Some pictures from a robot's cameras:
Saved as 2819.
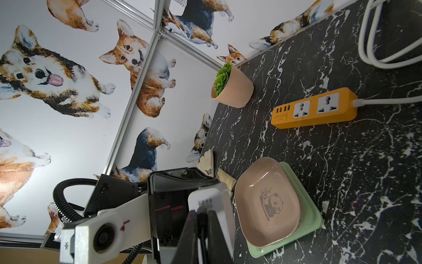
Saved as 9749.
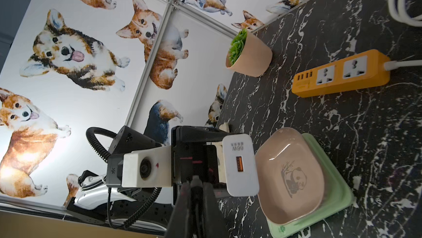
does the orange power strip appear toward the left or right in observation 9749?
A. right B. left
A
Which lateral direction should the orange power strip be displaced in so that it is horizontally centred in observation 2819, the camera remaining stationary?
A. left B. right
A
